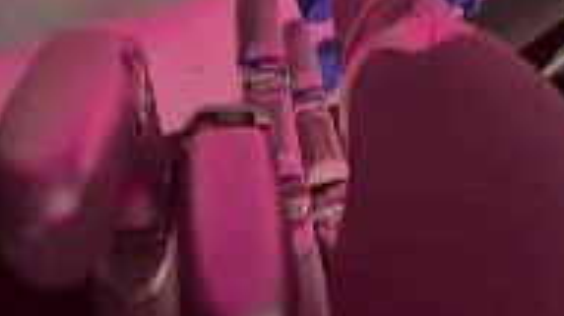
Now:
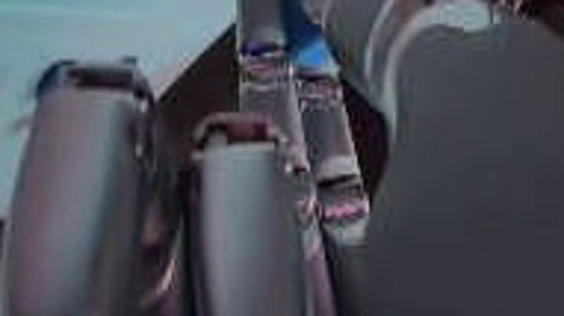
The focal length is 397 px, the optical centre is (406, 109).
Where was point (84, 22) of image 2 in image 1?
out of view
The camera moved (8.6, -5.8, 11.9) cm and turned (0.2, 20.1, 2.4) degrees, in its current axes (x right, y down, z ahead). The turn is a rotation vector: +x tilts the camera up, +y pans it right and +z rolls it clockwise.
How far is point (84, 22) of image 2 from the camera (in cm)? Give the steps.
Match in image 1: out of view, so can't triangulate
Depth by eye ≈ 13.0 cm
